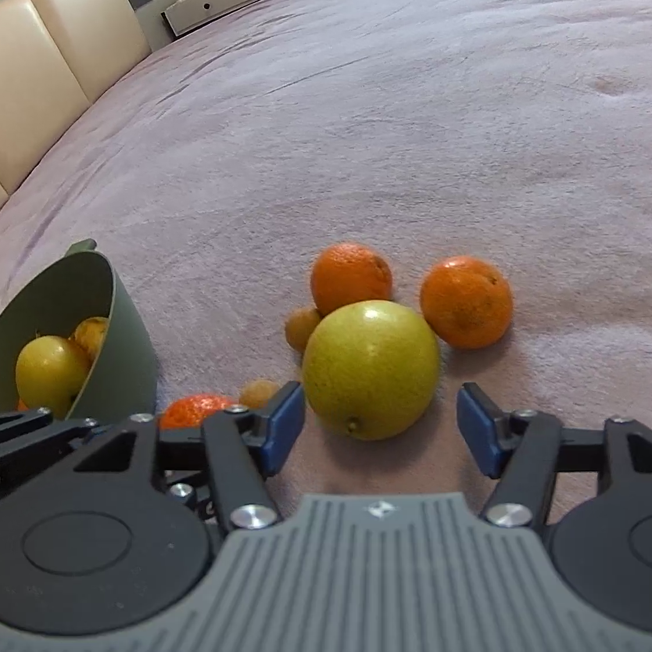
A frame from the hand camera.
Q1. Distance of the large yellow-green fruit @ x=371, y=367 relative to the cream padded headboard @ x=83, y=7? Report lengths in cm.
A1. around 165.8 cm

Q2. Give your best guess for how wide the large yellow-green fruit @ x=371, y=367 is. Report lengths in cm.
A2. around 5.9 cm

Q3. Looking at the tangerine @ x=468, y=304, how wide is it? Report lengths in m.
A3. around 0.045 m

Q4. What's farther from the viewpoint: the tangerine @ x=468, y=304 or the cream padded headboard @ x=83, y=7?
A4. the cream padded headboard

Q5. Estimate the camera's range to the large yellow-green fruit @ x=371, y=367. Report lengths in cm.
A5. around 17.7 cm

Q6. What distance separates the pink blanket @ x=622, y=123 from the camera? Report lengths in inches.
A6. around 11.5 in

